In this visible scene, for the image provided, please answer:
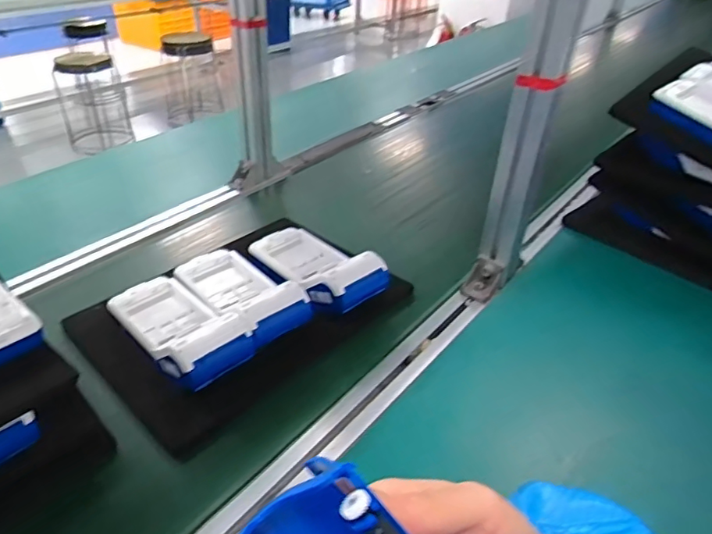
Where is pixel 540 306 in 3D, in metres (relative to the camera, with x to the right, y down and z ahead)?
(0.273, 0.059, 0.793)

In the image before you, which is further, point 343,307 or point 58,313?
point 58,313

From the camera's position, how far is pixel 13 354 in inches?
15.27

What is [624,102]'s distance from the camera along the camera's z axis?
0.69m

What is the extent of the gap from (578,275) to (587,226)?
0.08 meters

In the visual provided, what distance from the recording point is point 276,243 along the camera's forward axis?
0.72m

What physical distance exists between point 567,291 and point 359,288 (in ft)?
1.19

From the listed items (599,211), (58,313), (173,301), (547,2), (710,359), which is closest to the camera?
(547,2)

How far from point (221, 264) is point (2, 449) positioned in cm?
32.8

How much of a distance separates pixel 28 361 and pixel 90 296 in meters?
0.99

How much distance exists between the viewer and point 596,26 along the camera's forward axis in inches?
85.37

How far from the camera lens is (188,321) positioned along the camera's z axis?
565mm

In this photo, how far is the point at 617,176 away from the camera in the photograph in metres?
0.74

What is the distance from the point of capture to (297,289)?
557 mm

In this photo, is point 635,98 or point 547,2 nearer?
point 547,2

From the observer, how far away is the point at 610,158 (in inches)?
28.79

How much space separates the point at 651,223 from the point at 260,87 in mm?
608

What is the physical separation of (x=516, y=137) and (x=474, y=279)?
0.19 m

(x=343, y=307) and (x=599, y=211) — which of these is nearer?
(x=343, y=307)

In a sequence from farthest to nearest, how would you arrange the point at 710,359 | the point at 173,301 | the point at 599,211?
1. the point at 599,211
2. the point at 710,359
3. the point at 173,301

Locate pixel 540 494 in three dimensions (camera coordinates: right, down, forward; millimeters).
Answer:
(102, 126, 295)

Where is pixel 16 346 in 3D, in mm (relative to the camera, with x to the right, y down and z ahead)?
(-268, 63, 391)

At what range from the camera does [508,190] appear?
614 mm
